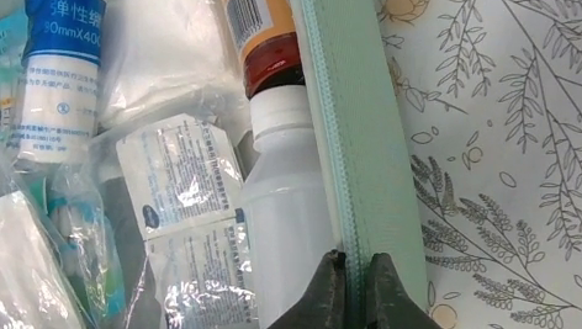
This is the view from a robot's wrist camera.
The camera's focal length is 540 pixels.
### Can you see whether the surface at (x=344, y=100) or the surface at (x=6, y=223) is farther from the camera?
surface at (x=6, y=223)

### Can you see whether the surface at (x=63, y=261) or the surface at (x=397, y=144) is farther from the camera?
surface at (x=63, y=261)

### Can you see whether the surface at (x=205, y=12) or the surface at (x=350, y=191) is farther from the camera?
surface at (x=205, y=12)

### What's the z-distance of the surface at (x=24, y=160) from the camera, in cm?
25.8

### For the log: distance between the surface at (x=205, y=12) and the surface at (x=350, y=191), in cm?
14.7

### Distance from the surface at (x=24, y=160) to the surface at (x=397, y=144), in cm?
17.2

